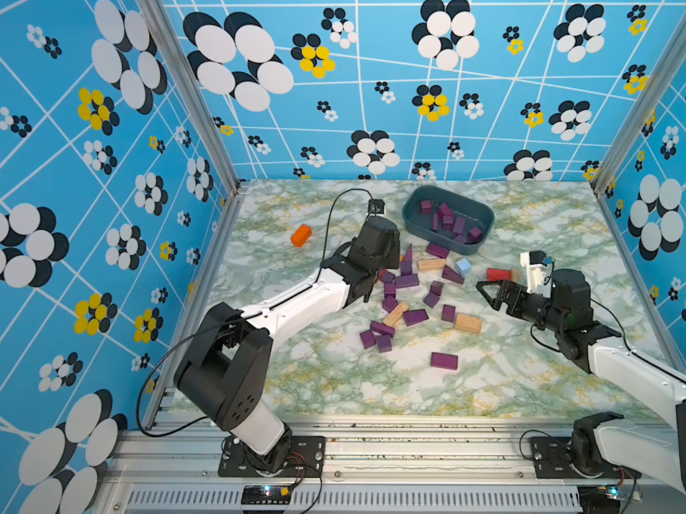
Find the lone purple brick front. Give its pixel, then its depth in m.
(437, 359), 0.871 m
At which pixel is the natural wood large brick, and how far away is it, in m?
(466, 324), 0.907 m
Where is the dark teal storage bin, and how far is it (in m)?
(460, 224), 1.109 m
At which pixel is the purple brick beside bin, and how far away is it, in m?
(431, 249), 1.060 m
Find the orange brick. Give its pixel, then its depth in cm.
(299, 237), 106.9 cm
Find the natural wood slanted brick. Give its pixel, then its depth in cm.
(393, 317), 93.4 cm
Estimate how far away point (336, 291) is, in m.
0.594
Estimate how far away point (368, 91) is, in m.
1.023
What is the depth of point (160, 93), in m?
0.902
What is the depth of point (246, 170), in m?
1.238
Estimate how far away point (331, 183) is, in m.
1.237
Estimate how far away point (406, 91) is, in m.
1.024
